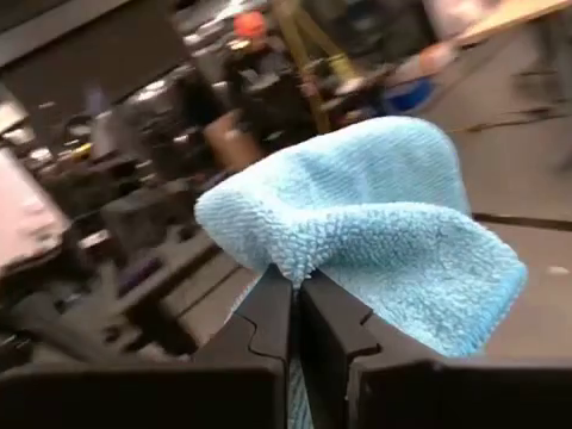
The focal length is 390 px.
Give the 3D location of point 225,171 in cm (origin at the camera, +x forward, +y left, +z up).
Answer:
(283.1, 44.8, 32.0)

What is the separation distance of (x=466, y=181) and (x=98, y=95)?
318.3cm

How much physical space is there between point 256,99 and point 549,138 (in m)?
1.97

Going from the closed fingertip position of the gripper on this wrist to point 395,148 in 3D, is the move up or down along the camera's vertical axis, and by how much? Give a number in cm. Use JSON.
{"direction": "up", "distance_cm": 4.3}

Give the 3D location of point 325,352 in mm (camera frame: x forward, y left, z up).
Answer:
(74, -7, -26)

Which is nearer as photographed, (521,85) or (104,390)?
(104,390)

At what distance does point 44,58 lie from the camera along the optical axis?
3.27 metres

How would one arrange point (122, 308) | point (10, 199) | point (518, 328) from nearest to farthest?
point (122, 308), point (518, 328), point (10, 199)

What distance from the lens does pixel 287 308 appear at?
3.07 inches

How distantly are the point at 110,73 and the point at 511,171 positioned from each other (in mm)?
3406

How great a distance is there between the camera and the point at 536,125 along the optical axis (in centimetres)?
290.3

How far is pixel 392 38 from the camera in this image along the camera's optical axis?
15.242 feet

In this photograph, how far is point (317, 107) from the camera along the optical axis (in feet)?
8.67

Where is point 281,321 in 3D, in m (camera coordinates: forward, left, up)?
(0.072, 0.001, -0.020)

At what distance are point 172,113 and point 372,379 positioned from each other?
3.69 metres

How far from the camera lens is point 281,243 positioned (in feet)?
0.34

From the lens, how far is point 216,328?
268.5 cm

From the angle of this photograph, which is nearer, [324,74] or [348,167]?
[348,167]

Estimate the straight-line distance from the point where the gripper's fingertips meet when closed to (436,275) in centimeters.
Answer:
4.5

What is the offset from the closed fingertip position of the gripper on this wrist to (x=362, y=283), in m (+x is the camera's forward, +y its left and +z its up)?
(0.006, -0.019, -0.002)

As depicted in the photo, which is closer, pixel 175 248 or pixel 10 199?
pixel 175 248

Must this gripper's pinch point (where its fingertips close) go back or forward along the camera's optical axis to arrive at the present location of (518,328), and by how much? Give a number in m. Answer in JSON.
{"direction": "forward", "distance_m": 1.496}

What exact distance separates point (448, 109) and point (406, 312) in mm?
4349

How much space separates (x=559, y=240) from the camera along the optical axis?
74.88 inches

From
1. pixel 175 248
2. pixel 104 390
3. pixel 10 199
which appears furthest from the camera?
pixel 10 199

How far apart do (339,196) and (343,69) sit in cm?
332.1

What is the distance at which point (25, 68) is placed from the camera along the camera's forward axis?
3217 millimetres
